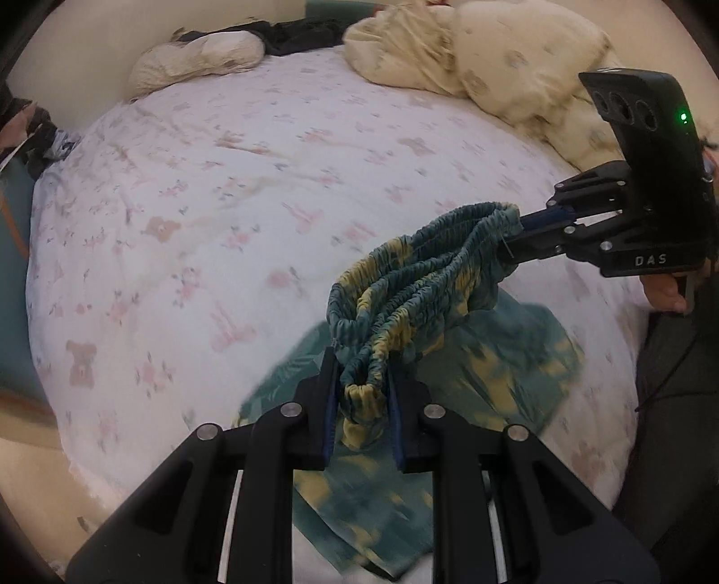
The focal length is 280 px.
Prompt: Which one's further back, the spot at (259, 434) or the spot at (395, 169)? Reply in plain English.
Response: The spot at (395, 169) sits farther back.

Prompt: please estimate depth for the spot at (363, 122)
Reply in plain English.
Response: It's roughly 48.1 centimeters from the lens.

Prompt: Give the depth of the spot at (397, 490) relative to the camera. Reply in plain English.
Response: 19.4 centimeters, roughly.

